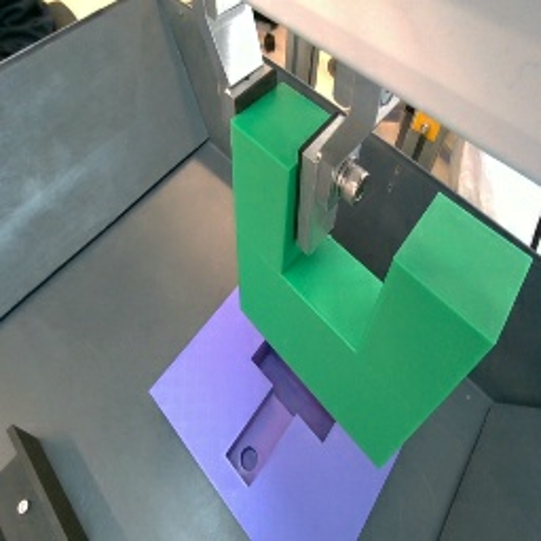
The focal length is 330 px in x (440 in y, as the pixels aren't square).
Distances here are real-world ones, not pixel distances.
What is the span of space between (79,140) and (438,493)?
0.598 metres

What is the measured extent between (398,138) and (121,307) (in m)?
0.516

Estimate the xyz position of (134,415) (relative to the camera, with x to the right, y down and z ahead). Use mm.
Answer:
(-160, 134, 403)

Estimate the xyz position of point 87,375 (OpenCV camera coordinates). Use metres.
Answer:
(-0.228, 0.102, 0.423)

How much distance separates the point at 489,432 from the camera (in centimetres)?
38.5

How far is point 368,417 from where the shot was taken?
150 mm

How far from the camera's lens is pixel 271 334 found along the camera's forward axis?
18.5cm

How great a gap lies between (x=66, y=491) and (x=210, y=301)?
235mm

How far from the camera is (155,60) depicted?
55.0cm

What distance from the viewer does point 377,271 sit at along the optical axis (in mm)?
477

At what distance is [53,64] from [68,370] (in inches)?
13.06

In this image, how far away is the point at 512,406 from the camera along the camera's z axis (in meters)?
0.385

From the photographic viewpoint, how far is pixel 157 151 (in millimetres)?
556

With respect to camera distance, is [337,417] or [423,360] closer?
[423,360]

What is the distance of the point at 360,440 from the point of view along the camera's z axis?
0.550ft

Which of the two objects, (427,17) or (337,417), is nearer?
(427,17)

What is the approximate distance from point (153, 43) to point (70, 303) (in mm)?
342

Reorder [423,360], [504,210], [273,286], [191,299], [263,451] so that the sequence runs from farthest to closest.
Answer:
[504,210] → [191,299] → [263,451] → [273,286] → [423,360]

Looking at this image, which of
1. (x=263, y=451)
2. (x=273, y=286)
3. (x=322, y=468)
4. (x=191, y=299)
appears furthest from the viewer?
(x=191, y=299)

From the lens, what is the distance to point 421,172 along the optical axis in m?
0.354

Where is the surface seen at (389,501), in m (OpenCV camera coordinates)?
(0.141, 0.195, 0.367)

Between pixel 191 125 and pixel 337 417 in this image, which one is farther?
pixel 191 125

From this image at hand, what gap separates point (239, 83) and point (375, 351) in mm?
93
